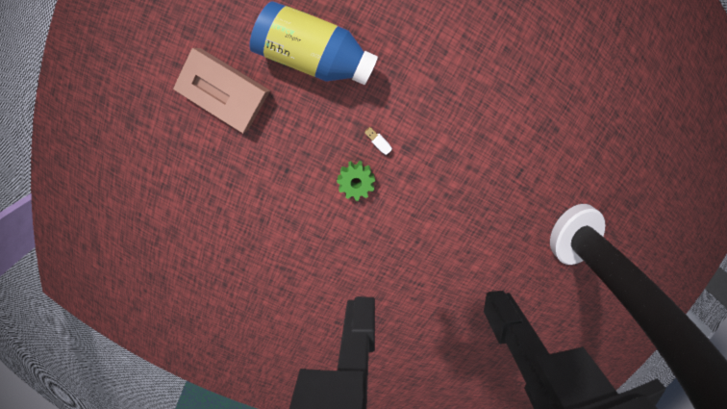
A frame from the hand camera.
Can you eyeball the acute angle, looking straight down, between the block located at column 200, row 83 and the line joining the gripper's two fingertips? 35 deg
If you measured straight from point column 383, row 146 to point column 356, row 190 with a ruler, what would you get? 0.055 m
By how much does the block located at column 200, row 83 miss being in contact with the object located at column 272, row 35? 0.029 m
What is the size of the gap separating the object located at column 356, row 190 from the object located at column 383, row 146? 0.022 m
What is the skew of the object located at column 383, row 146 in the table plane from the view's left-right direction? 46 deg
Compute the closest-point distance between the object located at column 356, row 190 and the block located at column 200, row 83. 0.109 m
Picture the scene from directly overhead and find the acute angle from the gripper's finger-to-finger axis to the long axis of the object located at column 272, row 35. 25 deg
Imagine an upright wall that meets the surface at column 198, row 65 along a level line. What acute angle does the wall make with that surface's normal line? 0 deg
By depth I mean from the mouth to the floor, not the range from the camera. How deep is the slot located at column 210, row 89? 0.006 m
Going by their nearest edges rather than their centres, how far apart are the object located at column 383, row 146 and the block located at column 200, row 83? 0.109 m
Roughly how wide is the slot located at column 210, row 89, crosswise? 0.011 m
